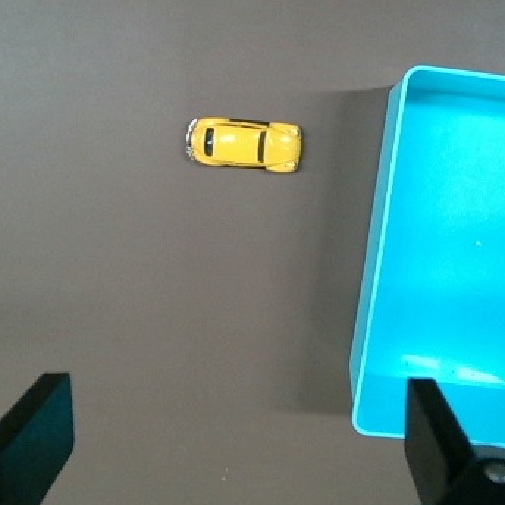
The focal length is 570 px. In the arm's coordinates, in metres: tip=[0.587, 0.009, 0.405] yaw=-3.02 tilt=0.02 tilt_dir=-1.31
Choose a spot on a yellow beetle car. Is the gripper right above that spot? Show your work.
Yellow beetle car: at (218, 140)
Where the gripper would land: (269, 204)
Offset right in the image ≈ -0.046 m
Offset up in the image ≈ 0.066 m
Image right, in the arm's axes = (cos(yaw), sin(yaw)) = (cos(-3.02), sin(-3.02)) = (-0.993, -0.121)
Image up, in the arm's axes = (-sin(yaw), cos(yaw)) = (0.121, -0.993)
Move = offset right · image right + offset up · image up = -0.046 · (-0.993, -0.121) + 0.066 · (0.121, -0.993) = (0.054, -0.060) m
Target = tip + move = (0.587, 0.009) + (0.054, -0.060) = (0.641, -0.051) m
Length of the move = √(0.054² + (-0.060)²) = 0.081 m
Lined up (within 0.02 m)? 0.081 ≥ 0.02, so no
